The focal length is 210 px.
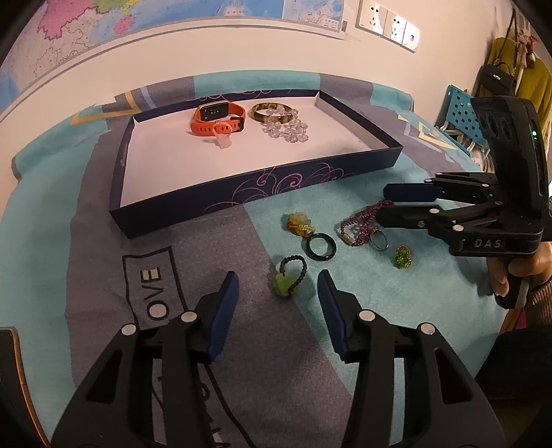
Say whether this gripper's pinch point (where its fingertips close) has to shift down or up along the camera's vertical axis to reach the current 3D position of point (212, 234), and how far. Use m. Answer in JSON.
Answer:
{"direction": "up", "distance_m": 0.026}

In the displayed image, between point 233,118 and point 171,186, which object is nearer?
point 171,186

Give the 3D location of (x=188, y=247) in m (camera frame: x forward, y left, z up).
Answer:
(0.138, 0.062, -0.018)

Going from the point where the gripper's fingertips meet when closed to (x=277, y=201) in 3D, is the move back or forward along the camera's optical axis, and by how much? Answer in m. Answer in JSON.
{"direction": "forward", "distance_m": 0.043}

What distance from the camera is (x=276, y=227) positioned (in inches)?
6.20

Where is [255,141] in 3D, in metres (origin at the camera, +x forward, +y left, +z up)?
(0.225, 0.026, 0.090)

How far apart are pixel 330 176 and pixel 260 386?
17.6 cm

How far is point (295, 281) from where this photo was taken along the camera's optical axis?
0.431 ft

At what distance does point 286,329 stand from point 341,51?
1.678ft

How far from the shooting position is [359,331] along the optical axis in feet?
0.230

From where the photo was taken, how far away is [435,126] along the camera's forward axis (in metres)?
0.670

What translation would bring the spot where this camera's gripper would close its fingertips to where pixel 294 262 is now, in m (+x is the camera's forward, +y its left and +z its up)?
(0.010, -0.011, 0.008)

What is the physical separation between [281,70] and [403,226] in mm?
366

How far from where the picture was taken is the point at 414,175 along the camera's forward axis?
232 millimetres

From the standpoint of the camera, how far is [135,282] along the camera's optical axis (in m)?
0.114

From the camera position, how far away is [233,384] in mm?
88

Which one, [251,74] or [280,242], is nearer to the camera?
[280,242]

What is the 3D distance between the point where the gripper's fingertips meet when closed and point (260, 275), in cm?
1.1

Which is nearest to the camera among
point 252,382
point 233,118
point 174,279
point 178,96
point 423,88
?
point 252,382

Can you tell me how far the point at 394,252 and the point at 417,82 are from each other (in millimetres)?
679

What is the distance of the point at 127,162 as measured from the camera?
0.179 metres

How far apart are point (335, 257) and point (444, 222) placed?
83 millimetres

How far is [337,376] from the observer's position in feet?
0.313

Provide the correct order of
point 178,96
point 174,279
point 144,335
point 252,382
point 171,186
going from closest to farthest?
point 144,335 < point 252,382 < point 174,279 < point 171,186 < point 178,96

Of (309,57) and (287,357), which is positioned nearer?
(287,357)

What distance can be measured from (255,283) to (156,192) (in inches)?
4.61

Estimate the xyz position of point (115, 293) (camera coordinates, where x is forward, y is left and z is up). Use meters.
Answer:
(0.106, 0.109, -0.048)
